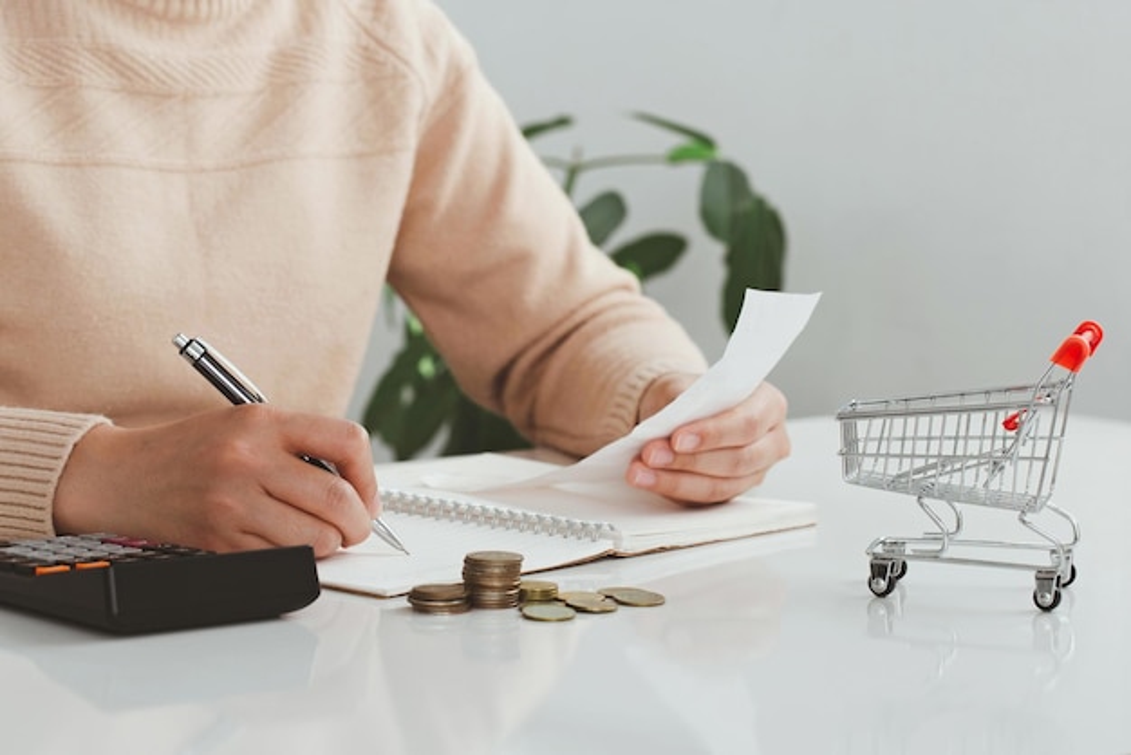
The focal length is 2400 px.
How broad is the shopping cart basket located at (971,470)? Round it.
Answer: 4 inches
So which is further, the houseplant located at (647,257) or the receipt in hand located at (709,391)?
Answer: The houseplant
Please tell me how long the silver pen located at (252,396) is. Round it.
Answer: 5 inches
Guess how far the spiral notebook located at (528,522) is from the lens. Round it.
Answer: 42 inches
